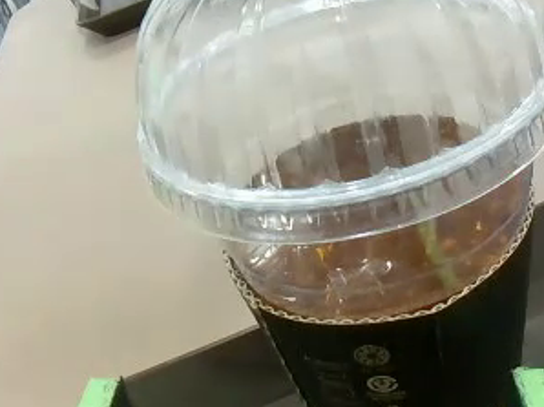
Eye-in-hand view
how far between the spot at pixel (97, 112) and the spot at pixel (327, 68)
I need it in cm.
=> 45.2 cm
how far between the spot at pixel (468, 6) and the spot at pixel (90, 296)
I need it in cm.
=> 29.1 cm
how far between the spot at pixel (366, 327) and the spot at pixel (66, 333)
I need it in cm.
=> 24.7 cm
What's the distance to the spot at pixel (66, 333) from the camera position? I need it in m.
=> Approximately 0.332 m.
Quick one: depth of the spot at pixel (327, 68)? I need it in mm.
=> 105 mm or so.
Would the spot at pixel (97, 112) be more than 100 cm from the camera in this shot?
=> No
